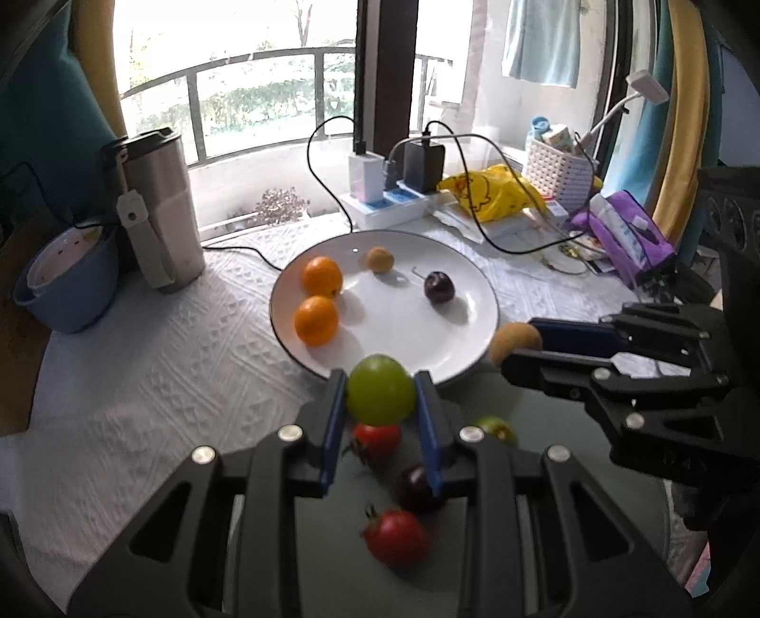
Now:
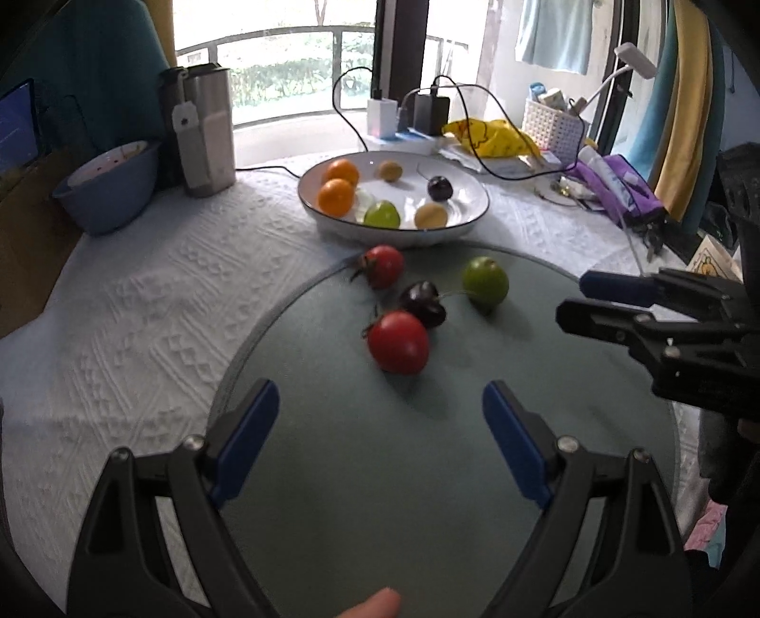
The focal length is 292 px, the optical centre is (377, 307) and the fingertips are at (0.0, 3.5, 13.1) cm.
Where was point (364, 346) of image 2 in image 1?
[363, 543]
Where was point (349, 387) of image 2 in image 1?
[353, 580]
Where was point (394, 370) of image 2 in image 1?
[395, 565]
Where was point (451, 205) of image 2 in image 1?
[452, 308]
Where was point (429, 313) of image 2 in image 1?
[429, 505]
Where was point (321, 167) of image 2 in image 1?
[298, 266]
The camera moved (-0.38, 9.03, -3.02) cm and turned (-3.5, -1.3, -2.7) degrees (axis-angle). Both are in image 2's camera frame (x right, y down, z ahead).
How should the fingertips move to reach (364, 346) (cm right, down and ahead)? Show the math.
In image 1: (363, 543)
Lens distortion: too large to triangulate
Depth ≈ 16.3 cm
Right of the camera = (x - centre x) · depth / focal length = (364 - 377) · 16.3 / 292 = -0.7 cm
Down from the camera = (y - centre y) · depth / focal length = (346 - 307) · 16.3 / 292 = 2.2 cm
Offset = (right, down, depth) - fingertips = (-0.7, 2.2, 16.3) - (0.0, 3.5, 13.1) = (-0.7, -1.3, 3.2) cm
Is that point where the fingertips would close? no
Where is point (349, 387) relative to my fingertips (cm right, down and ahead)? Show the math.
In image 1: (353, 580)
Lens distortion: too large to triangulate
Depth ≈ 14.5 cm
Right of the camera = (x - centre x) · depth / focal length = (349 - 377) · 14.5 / 292 = -1.4 cm
Down from the camera = (y - centre y) · depth / focal length = (387 - 307) · 14.5 / 292 = 4.0 cm
Offset = (right, down, depth) - fingertips = (-1.4, 4.0, 14.5) - (0.0, 3.5, 13.1) = (-1.4, 0.5, 1.4) cm
Is that point where the fingertips would close? maybe
